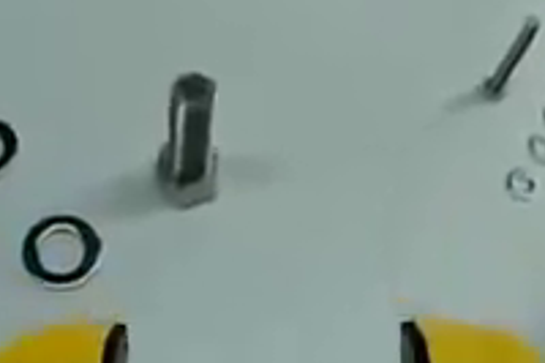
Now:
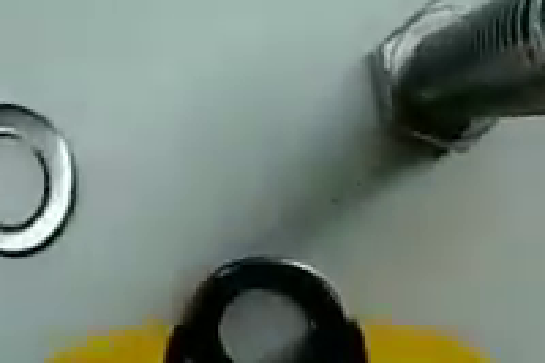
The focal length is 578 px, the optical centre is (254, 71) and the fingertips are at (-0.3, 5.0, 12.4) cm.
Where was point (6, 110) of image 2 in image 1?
out of view
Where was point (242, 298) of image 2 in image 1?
[57, 227]
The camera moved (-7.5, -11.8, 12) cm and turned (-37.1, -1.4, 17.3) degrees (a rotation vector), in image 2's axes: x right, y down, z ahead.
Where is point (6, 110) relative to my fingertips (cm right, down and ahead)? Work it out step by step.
Same point in image 1: out of view, so can't triangulate
Depth by eye ~ 12.9 cm
Right of the camera ~ -5.9 cm
Down from the camera ~ 0.9 cm
From the fingertips = (right, down, depth) - fingertips = (-5.9, 0.9, 12.9) - (-0.3, 5.0, 12.4) = (-5.6, -4.1, 0.5) cm
Between the fingers? no
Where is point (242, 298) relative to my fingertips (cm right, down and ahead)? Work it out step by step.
Same point in image 1: (57, 227)
Lens distortion: significant, but it mostly cancels in the depth
Without the rotation = (57, 227) rotated by (37.1, 1.4, -17.3) degrees = (68, -104)
Parallax in y = -104 - 298 = -402 px
Pixels from centre = -104 - 71 = -175 px
Depth = (focal length * move down - pixels from centre * move ahead) / parallax = (578 * (-11.8) - (-175) * 12) / (-402) = (-6820.4 - (-2100)) / (-402) = -4720.4 / (-402) = 11.7 cm
Right of the camera ~ -0.3 cm
Down from the camera ~ 4.8 cm
From the fingertips = (right, down, depth) - fingertips = (-0.3, 4.8, 11.7) - (-0.3, 5.0, 12.4) = (0.0, -0.2, -0.7) cm
Between the fingers? yes
